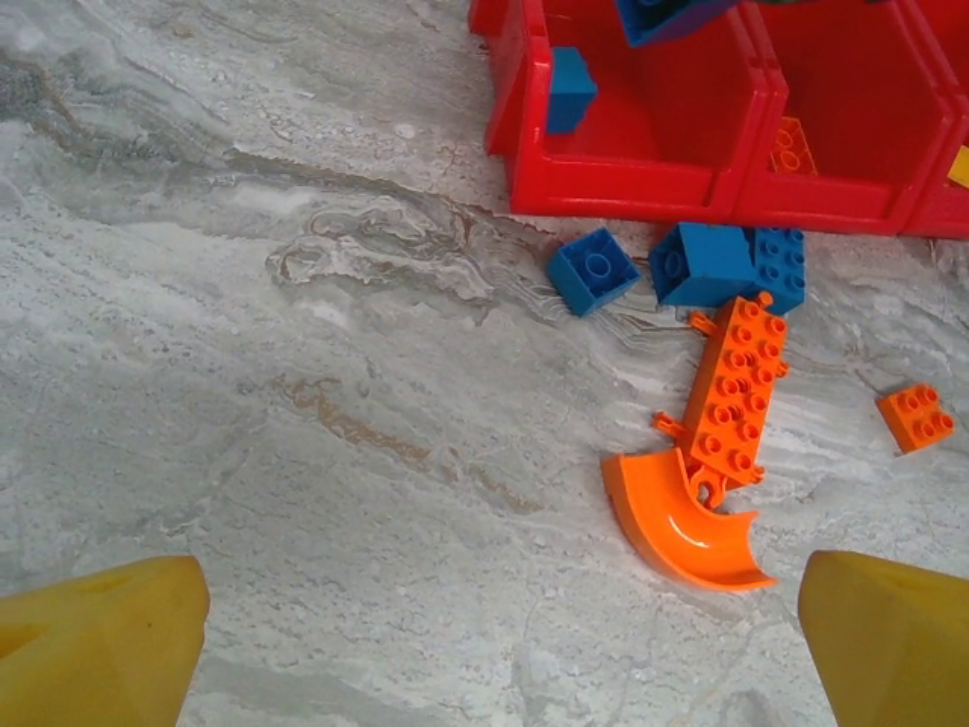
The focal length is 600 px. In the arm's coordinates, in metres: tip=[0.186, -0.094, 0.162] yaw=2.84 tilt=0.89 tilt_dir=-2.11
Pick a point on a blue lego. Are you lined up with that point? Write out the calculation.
Blue lego: at (591, 271)
Where the gripper would land if lowered vertically: (390, 608)
Error right in the image ≈ 0.082 m
Error up in the image ≈ 0.149 m
Image right, in the arm's axes = (cos(yaw), sin(yaw)) = (cos(2.84), sin(2.84)) = (-0.955, 0.297)
Image up, in the arm's axes = (-sin(yaw), cos(yaw)) = (-0.297, -0.955)
Move = error right × image right + error up × image up = 0.082 × (-0.955, 0.297) + 0.149 × (-0.297, -0.955) = (-0.123, -0.118) m
Target = tip + move = (0.186, -0.094) + (-0.123, -0.118) = (0.063, -0.212) m
Length of the move = √((-0.123)² + (-0.118)²) = 0.170 m
Lined up (within 0.02 m)? 0.170 ≥ 0.02, so no
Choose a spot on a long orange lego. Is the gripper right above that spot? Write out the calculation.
Long orange lego: at (718, 432)
Where the gripper would land if lowered vertically: (390, 608)
Error right in the image ≈ 0.144 m
Error up in the image ≈ 0.076 m
Image right, in the arm's axes = (cos(yaw), sin(yaw)) = (cos(2.84), sin(2.84)) = (-0.955, 0.297)
Image up, in the arm's axes = (-sin(yaw), cos(yaw)) = (-0.297, -0.955)
Move = error right × image right + error up × image up = 0.144 × (-0.955, 0.297) + 0.076 × (-0.297, -0.955) = (-0.160, -0.030) m
Target = tip + move = (0.186, -0.094) + (-0.160, -0.030) = (0.026, -0.124) m
Length of the move = √((-0.160)² + (-0.030)²) = 0.163 m
Lined up (within 0.02 m)? 0.163 ≥ 0.02, so no
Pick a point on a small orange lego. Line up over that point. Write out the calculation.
Small orange lego: at (916, 420)
Where the gripper would land if lowered vertically: (390, 608)
Error right in the image ≈ 0.279 m
Error up in the image ≈ 0.096 m
Image right, in the arm's axes = (cos(yaw), sin(yaw)) = (cos(2.84), sin(2.84)) = (-0.955, 0.297)
Image up, in the arm's axes = (-sin(yaw), cos(yaw)) = (-0.297, -0.955)
Move = error right × image right + error up × image up = 0.279 × (-0.955, 0.297) + 0.096 × (-0.297, -0.955) = (-0.295, -0.009) m
Target = tip + move = (0.186, -0.094) + (-0.295, -0.009) = (-0.109, -0.103) m
Length of the move = √((-0.295)² + (-0.009)²) = 0.295 m
Lined up to begin with (within 0.02 m)? 0.295 ≥ 0.02, so no
